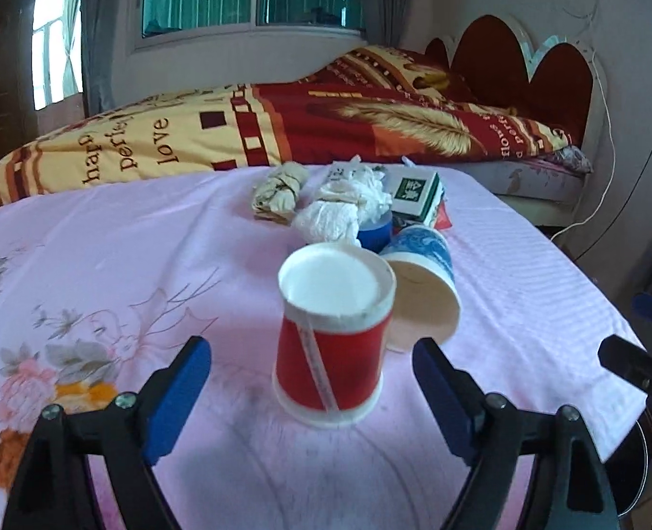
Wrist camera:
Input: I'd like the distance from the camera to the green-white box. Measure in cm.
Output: 25.1
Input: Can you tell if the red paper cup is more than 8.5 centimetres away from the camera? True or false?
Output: true
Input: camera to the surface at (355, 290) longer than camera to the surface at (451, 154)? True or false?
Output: false
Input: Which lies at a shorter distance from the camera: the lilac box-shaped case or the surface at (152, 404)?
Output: not in the image
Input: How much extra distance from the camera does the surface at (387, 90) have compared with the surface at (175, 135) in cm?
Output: 45.8
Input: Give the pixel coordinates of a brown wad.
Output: (281, 189)
